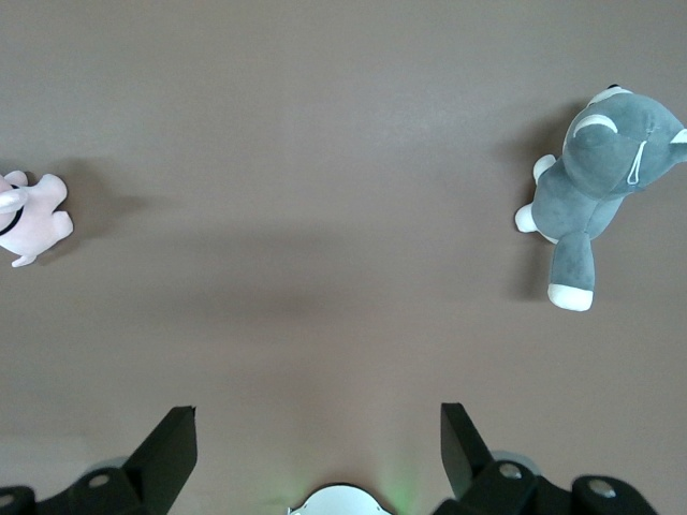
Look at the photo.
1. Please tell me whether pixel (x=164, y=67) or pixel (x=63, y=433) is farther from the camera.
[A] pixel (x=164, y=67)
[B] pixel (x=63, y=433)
B
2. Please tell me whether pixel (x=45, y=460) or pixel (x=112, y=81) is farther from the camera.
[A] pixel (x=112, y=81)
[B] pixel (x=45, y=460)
B
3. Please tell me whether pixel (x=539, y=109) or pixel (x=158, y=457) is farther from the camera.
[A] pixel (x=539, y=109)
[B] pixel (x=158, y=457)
A
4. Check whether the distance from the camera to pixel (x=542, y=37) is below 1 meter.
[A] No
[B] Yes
B
